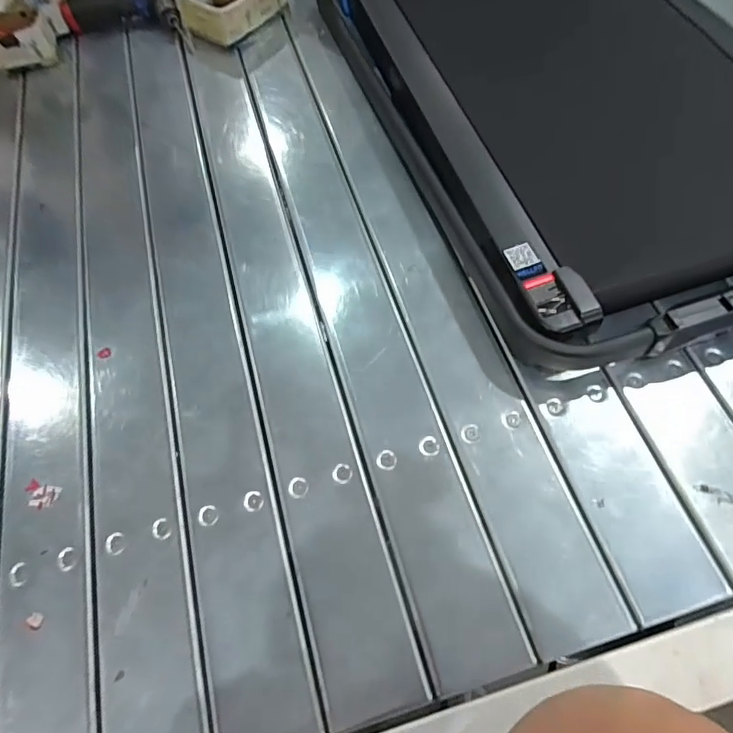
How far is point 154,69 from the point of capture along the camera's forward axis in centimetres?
101.1

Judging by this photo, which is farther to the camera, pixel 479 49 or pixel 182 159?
pixel 182 159

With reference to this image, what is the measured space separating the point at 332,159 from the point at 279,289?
10.56 inches

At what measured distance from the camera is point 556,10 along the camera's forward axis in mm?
751

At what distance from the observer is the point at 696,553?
1.624ft

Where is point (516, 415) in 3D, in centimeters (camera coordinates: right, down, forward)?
(17.0, 5.6, 57.9)

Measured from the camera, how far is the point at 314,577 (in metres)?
0.514

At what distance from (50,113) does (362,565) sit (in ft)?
3.620

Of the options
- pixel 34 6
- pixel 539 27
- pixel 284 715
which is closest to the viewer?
pixel 284 715

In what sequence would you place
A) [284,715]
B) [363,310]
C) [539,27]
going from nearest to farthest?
[284,715] → [363,310] → [539,27]

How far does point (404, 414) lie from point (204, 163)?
0.563 m

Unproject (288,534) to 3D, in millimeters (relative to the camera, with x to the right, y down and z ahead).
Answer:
(-81, 176, 539)

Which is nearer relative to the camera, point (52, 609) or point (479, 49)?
point (52, 609)

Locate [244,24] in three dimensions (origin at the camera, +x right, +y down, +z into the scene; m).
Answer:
(-0.231, -0.649, 1.000)

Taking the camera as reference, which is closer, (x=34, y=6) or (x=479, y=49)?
(x=479, y=49)

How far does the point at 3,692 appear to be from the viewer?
1.612ft

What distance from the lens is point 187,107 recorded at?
94.2cm

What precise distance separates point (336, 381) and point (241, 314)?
171 mm

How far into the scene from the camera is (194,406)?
0.627 m

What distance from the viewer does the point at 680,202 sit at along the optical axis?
690 mm

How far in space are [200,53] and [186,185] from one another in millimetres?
374

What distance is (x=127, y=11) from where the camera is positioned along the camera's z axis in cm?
111.5

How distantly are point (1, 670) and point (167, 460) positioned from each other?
0.242 meters
